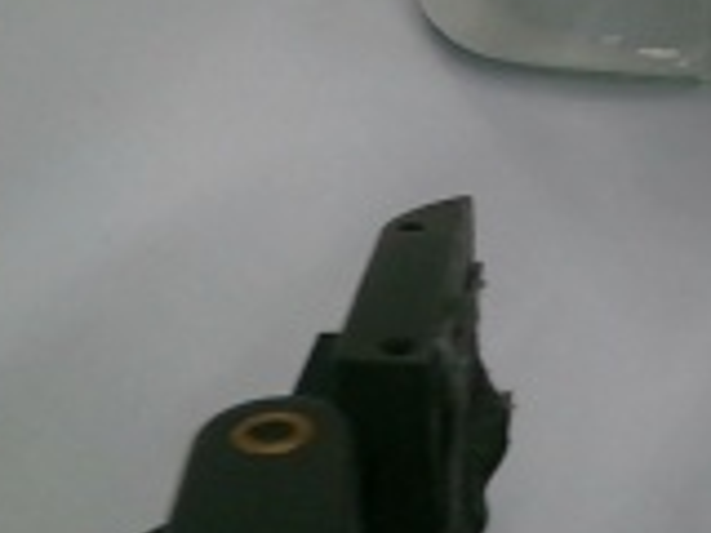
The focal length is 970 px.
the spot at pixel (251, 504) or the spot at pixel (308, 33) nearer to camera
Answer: spot at pixel (251, 504)
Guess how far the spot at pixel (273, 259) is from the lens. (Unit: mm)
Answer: 157
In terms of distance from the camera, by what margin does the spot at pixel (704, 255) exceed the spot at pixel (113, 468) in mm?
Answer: 29
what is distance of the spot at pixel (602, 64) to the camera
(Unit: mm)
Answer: 185
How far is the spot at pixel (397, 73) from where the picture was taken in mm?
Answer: 177
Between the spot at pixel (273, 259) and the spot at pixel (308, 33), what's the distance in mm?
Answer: 46
